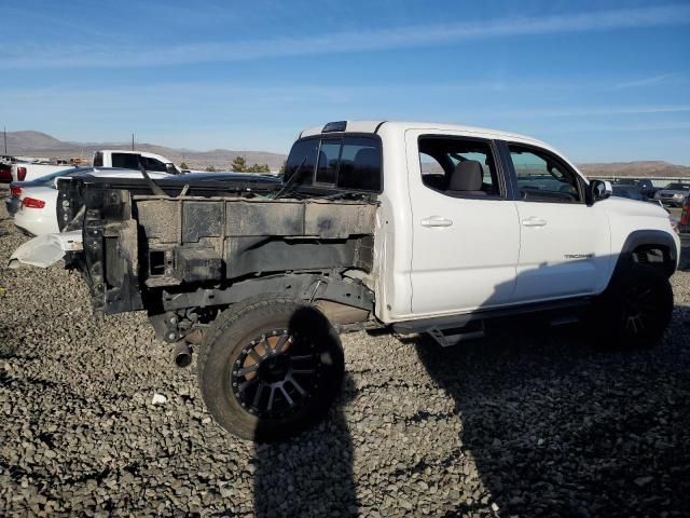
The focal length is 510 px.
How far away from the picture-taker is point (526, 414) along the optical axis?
12.4 ft

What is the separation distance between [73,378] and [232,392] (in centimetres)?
172

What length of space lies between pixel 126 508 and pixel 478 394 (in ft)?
8.64

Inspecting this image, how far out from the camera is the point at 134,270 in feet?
9.50

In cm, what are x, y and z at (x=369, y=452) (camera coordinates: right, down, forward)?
(16, 124, 325)

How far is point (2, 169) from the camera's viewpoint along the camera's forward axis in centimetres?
2783

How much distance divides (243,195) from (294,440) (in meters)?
2.46

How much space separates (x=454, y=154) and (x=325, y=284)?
1926mm

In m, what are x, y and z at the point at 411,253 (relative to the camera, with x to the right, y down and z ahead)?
(0.47, -0.04, 3.56)

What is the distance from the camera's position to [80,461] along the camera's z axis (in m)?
3.02

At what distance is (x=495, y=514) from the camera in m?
2.71

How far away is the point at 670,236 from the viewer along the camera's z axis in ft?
16.6

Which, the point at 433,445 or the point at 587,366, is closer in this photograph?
the point at 433,445

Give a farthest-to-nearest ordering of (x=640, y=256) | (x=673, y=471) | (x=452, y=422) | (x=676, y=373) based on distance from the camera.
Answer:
(x=640, y=256), (x=676, y=373), (x=452, y=422), (x=673, y=471)

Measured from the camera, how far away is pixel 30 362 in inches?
168

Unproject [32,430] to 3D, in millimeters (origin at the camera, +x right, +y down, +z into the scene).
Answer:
(-2015, 1103, 3275)

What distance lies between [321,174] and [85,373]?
259cm

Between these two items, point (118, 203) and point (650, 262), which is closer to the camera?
point (118, 203)

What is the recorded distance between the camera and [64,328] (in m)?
5.12

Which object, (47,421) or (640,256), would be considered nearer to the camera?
(47,421)

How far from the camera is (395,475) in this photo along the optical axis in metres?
3.03

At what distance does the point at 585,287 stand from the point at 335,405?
8.35 feet

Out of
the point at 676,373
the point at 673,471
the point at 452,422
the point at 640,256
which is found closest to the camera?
the point at 673,471
